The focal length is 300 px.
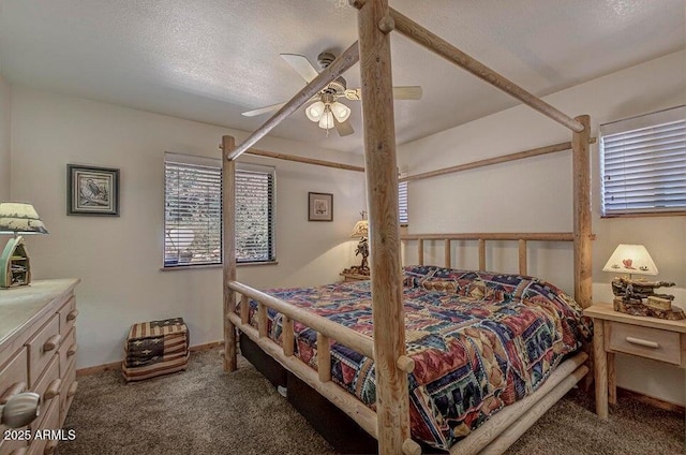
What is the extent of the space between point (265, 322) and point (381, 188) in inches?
59.6

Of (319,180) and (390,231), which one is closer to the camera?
(390,231)

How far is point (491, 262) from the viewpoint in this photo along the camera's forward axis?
305 cm

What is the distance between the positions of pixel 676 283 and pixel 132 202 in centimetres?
441

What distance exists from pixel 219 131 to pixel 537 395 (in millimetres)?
3602

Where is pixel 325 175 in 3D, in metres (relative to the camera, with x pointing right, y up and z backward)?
(-0.25, 0.72, -4.22)

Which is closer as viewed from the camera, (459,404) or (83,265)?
(459,404)

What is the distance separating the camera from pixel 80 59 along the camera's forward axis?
6.81 ft

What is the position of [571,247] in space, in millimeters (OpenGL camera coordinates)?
(1898, -164, -2512)

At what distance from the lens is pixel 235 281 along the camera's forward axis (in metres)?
2.68

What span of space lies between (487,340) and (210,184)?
9.97 ft

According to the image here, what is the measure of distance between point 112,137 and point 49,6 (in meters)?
1.40

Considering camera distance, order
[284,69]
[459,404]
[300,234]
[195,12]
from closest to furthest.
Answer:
[459,404] < [195,12] < [284,69] < [300,234]

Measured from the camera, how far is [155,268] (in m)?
3.01

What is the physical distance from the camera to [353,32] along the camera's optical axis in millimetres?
1826

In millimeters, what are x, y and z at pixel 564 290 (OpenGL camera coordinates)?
(1873, -531, -2562)

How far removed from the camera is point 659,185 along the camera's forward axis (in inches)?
82.3

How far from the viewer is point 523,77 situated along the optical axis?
7.80ft

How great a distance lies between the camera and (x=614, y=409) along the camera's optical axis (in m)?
2.06

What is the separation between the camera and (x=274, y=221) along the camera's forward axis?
3.77 metres

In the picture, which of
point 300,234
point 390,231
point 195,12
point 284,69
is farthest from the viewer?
point 300,234

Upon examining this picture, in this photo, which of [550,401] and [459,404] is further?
[550,401]

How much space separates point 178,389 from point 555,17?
140 inches
